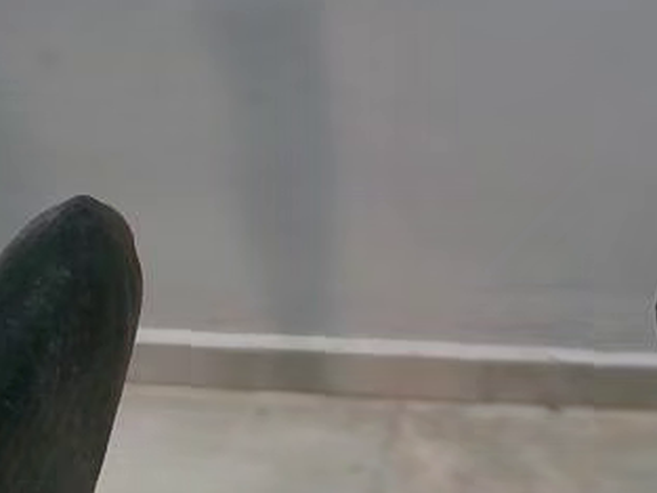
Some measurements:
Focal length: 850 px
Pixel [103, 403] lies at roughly 0.087 m from the camera.
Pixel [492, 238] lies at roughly 0.821 m from the camera.
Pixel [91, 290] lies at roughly 0.080 m from the camera.
